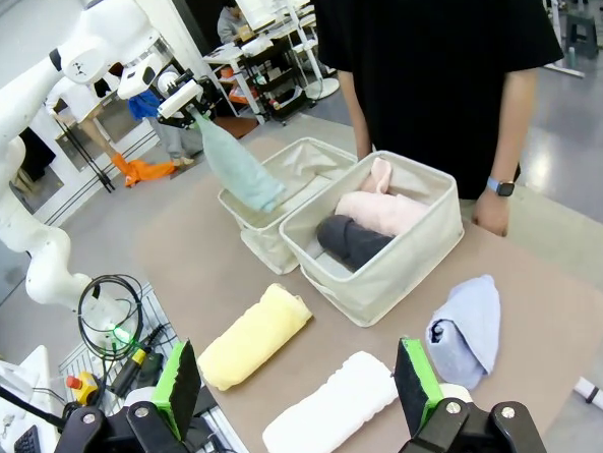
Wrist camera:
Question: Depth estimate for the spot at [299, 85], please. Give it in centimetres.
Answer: 334.1cm

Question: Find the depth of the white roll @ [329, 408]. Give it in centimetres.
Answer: 48.3cm

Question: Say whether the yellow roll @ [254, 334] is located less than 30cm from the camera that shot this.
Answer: no

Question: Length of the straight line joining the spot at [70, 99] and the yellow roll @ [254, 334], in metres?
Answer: 3.670m

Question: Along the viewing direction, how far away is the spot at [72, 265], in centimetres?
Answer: 309.3cm

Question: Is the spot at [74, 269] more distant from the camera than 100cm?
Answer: yes

